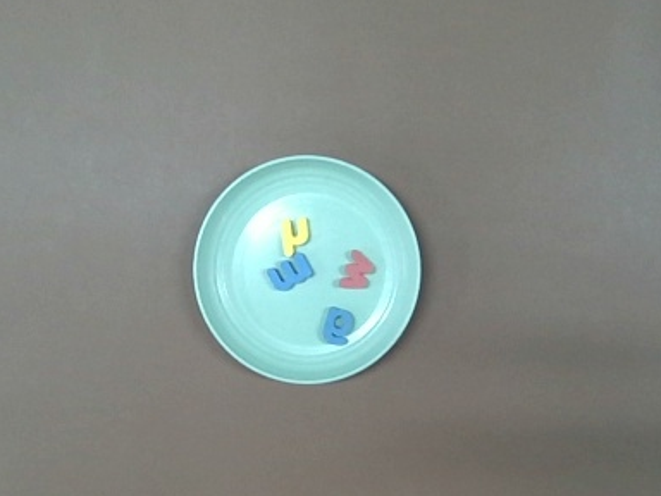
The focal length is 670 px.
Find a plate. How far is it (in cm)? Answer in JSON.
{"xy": [307, 252], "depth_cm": 60.3}
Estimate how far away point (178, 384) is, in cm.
63.3
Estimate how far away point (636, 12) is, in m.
0.564
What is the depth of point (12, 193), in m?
0.612
